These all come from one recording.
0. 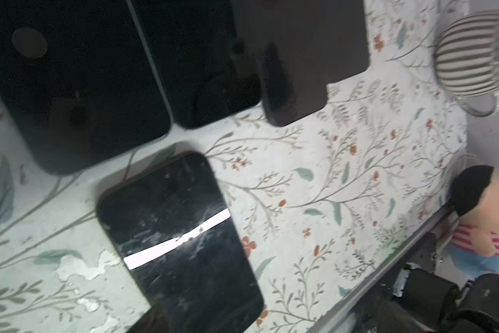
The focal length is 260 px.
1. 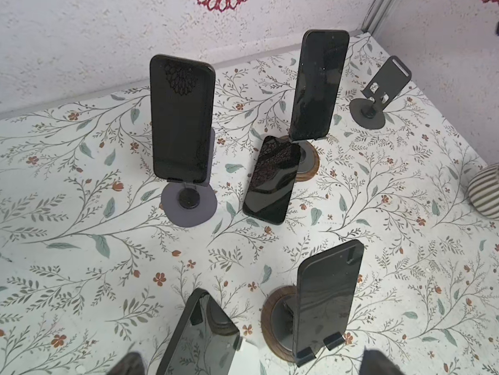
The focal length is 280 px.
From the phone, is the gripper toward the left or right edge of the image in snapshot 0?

right

